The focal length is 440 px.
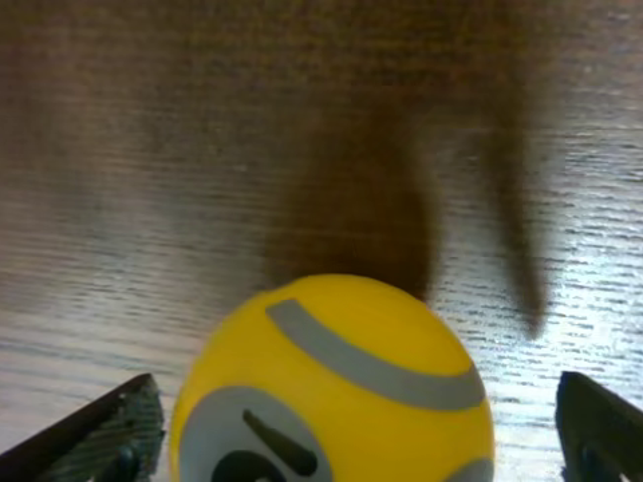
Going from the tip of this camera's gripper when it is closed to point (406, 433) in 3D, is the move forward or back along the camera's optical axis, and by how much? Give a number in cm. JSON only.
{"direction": "back", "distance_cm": 3.2}

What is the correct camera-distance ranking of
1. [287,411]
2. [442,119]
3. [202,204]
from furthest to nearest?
1. [202,204]
2. [442,119]
3. [287,411]

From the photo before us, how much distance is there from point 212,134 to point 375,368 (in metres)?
0.06

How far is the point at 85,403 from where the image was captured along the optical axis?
15.3cm

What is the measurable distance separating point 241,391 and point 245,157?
50 mm

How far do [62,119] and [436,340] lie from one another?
9.2 centimetres

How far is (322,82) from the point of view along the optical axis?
8.4 cm

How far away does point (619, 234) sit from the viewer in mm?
88

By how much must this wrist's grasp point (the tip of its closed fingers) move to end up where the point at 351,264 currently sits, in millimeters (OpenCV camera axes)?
(2, -29, 9)

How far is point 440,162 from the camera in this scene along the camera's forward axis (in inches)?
3.43

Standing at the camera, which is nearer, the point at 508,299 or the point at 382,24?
the point at 382,24

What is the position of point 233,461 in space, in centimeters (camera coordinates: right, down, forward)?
(-1.2, 3.2, 6.3)

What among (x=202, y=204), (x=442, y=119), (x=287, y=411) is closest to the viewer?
(x=287, y=411)

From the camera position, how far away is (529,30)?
0.07 metres

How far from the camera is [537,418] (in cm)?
11.8

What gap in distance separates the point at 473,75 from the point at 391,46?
0.052 feet

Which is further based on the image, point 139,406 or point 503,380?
point 503,380

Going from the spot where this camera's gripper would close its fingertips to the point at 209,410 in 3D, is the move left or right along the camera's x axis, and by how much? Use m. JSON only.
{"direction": "left", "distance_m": 0.023}

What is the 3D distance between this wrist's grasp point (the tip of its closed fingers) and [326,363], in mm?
34

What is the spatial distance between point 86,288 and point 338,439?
0.309 ft

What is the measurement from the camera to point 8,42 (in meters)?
0.09

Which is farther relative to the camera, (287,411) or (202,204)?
(202,204)

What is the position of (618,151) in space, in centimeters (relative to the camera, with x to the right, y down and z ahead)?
(5.7, -1.7, 8.0)

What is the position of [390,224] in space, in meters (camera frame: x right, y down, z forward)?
(0.015, -0.004, 0.096)

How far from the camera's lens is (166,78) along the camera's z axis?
8.9 cm

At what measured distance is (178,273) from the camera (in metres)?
0.12
